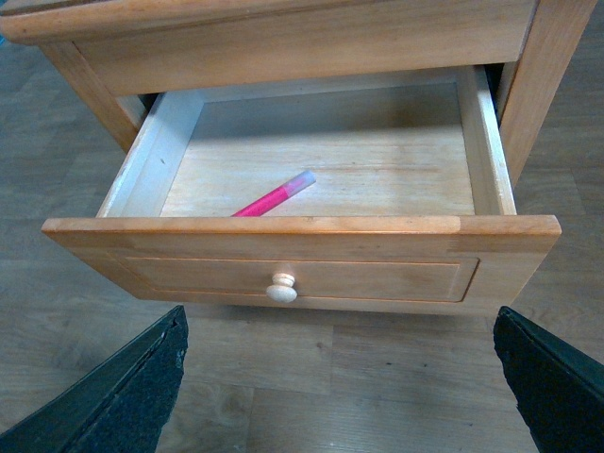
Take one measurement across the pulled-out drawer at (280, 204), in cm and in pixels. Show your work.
Actual span ≈ 35.7 cm
Edges: (46, 223), (510, 187)
Span in pixels = √((510 − 46)² + (223 − 187)²) = 465 px
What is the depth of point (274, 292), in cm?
29.4
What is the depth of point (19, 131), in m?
1.103
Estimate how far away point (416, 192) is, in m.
0.374
